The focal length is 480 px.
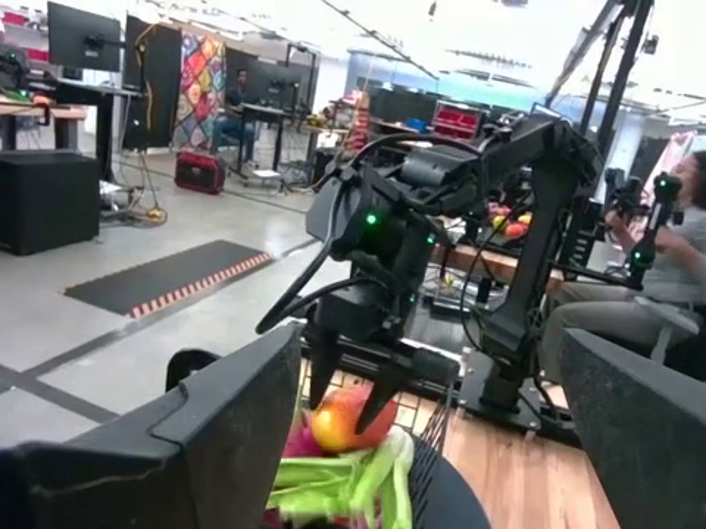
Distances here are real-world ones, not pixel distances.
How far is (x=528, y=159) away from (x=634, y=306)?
140.7cm

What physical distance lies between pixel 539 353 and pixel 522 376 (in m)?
0.04

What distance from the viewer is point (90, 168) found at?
131.56 inches

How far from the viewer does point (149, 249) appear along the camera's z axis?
355.7 cm

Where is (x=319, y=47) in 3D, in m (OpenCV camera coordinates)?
(-0.361, -2.441, 5.409)

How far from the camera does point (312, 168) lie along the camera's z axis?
19.220 feet

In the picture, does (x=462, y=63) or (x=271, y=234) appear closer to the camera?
(x=271, y=234)

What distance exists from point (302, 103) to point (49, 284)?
3592 millimetres

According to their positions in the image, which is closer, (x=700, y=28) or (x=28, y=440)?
(x=28, y=440)

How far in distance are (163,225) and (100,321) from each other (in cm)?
174.7

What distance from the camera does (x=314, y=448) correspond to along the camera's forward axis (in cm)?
47.5

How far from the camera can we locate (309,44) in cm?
542.3

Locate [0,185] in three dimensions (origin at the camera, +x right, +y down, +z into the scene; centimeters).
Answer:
(-206.1, -46.2, 297.3)

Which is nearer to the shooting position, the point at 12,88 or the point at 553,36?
the point at 12,88

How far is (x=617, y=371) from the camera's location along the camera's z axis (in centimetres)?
7.9

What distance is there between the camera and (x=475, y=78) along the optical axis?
4.99m

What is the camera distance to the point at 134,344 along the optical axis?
2.34 metres

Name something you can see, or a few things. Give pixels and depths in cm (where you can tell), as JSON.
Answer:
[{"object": "seated person", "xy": [687, 265]}, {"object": "orange-red fruit", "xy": [343, 422], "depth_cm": 47.7}]
